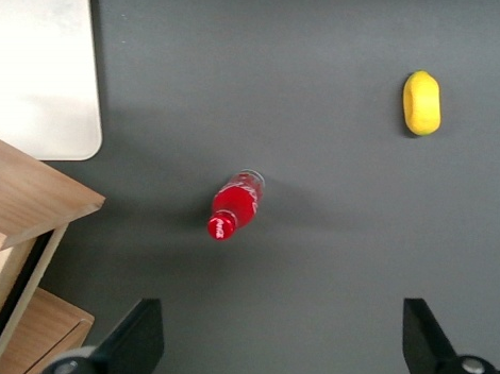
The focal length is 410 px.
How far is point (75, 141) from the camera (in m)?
0.598
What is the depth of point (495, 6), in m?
0.561
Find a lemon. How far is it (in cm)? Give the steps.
Pixel: (422, 103)
Endpoints: (419, 70), (423, 135)
Apparent span = sqrt((423 - 419)**2 + (135 - 70)**2) = 65 px
True span ~ 8.8 cm
Depth = focal length * true span / apparent span = 410 * 8.8 / 65 = 55.5 cm
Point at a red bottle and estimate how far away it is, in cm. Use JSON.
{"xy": [233, 207], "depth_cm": 45.8}
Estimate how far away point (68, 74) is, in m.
0.581
